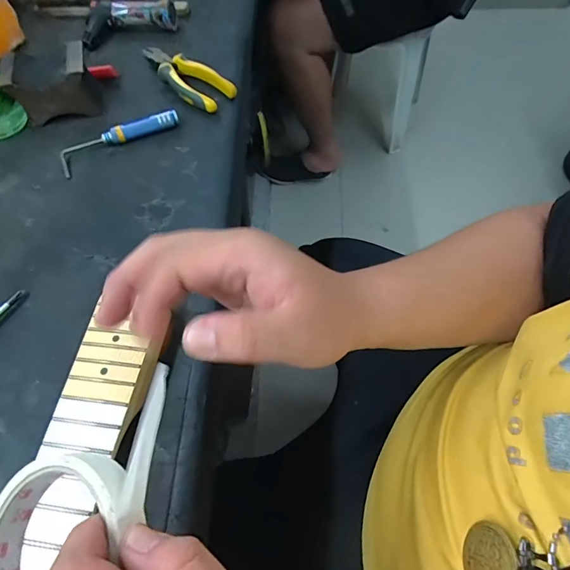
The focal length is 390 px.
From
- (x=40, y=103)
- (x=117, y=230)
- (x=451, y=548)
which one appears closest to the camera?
(x=451, y=548)

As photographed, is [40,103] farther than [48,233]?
Yes

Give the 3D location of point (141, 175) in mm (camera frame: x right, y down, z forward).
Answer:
(-162, -124, 444)

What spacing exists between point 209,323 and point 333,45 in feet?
3.656

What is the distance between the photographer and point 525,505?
0.775 feet

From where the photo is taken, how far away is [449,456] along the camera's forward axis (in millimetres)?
303

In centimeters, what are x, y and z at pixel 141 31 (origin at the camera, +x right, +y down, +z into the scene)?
(-20.4, -35.9, 55.8)

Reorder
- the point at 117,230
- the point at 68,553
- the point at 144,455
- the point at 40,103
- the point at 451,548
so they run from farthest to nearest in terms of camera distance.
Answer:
the point at 40,103, the point at 117,230, the point at 451,548, the point at 144,455, the point at 68,553

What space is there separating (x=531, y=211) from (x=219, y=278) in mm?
303

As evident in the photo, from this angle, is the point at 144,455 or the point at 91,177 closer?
the point at 144,455

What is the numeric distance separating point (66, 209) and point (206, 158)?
0.160 meters

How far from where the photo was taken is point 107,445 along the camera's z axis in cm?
28.0

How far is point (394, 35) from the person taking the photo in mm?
1164

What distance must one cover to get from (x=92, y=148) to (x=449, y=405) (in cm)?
46.3

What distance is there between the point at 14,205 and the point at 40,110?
0.131m

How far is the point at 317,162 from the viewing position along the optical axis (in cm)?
135.3

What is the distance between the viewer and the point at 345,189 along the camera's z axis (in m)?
1.449

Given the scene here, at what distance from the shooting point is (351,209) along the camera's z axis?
149.3 cm

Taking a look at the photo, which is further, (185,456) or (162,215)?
(162,215)

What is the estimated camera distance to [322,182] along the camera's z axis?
4.628 ft

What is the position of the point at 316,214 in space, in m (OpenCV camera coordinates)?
(0.116, -0.262, 1.457)

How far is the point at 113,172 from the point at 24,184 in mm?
100

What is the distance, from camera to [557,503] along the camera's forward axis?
0.716 ft
